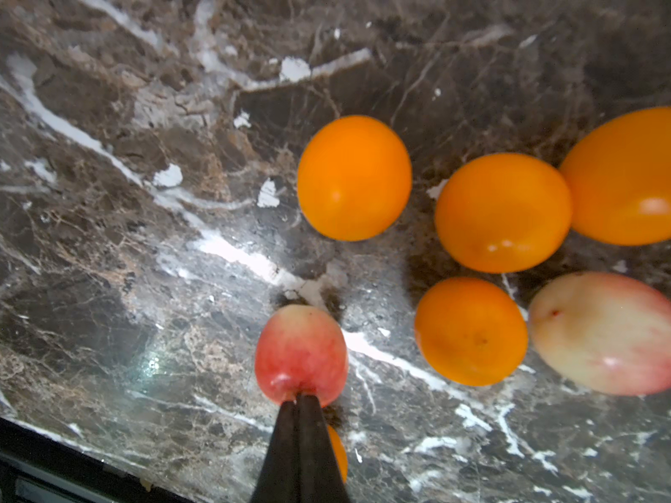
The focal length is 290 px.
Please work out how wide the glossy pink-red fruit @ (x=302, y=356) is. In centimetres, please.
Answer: 3.2 cm
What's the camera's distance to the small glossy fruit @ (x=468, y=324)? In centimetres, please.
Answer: 8.5 cm
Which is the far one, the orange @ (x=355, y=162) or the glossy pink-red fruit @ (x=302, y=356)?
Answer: the glossy pink-red fruit
